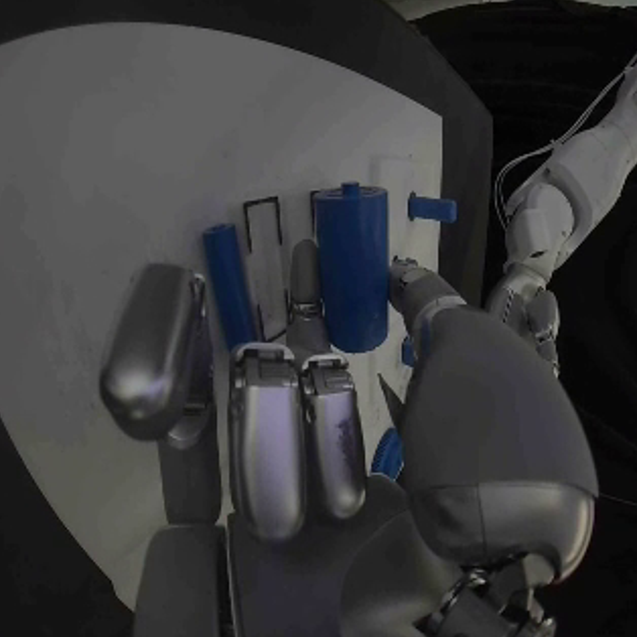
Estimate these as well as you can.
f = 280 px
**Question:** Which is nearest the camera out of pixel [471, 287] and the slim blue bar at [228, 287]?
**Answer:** the slim blue bar at [228, 287]

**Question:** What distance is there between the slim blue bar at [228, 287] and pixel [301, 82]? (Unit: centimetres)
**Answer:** 10.0 centimetres

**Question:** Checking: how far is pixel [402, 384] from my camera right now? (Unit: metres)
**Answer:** 0.293 metres

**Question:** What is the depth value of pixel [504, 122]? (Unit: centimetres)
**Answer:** 96.2 centimetres

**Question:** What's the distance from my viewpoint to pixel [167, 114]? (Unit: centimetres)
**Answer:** 9.2 centimetres

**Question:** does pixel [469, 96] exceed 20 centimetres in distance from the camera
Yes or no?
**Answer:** yes

